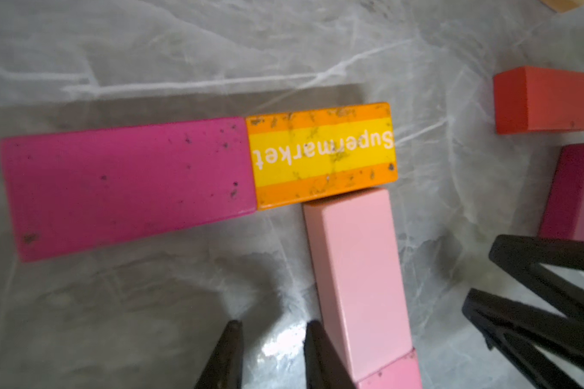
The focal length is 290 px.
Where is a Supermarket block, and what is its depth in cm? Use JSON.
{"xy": [321, 155], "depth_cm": 9.7}
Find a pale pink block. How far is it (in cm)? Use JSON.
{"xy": [357, 279], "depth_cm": 10.2}
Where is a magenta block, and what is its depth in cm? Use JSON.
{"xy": [125, 184], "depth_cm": 7.6}
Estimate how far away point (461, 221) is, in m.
0.142
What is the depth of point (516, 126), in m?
0.142
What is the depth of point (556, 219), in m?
0.159
